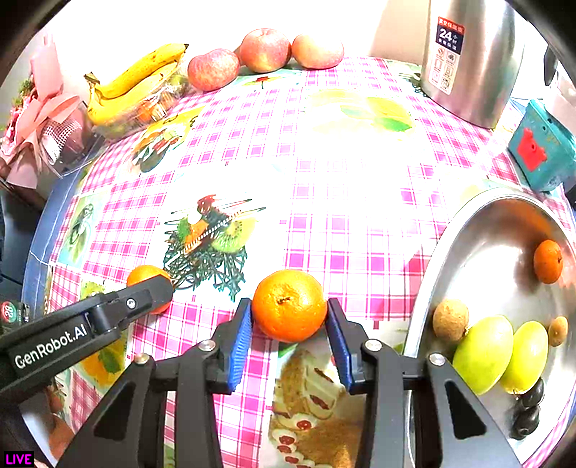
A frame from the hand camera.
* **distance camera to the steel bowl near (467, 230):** 4.0 inches
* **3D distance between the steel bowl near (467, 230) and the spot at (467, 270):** 1.2 inches
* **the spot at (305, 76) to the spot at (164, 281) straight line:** 11.4 inches
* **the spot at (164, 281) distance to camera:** 5.0 inches
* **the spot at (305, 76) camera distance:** 9.0 inches
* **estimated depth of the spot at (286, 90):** 8.5 inches
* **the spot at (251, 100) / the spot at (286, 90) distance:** 1.7 inches
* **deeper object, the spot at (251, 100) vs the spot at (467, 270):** The spot at (251, 100)
